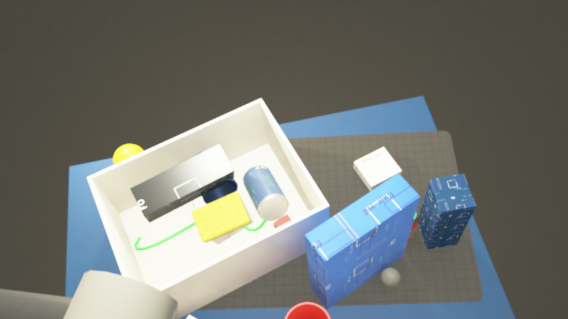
Q: Say the depth of the box at (360, 240). Tell me briefly.
A: 0.89m.
Q: what depth is the ball at (390, 277) at
Tell me briefly.
A: Somewhere near 1.08m.
Q: What's the range from the camera to the point at (180, 159)? Answer in a sentence.
A: It's roughly 1.20m from the lens.
Q: What's the depth of the point at (131, 202) in this frame? Tell me briefly.
A: Somewhere near 1.24m.
Q: How far away does the point at (382, 159) sit from the point where this was shot? Tell me briefly.
A: 1.23m or so.
Q: What's nearer the camera in this picture, the point at (392, 168) or the point at (182, 124)? Tell me briefly.
A: Closer: the point at (392, 168)
Q: Give the 3D distance separating the box at (360, 240) and the ball at (390, 277). Tell me briefly.
A: Approximately 0.23m.
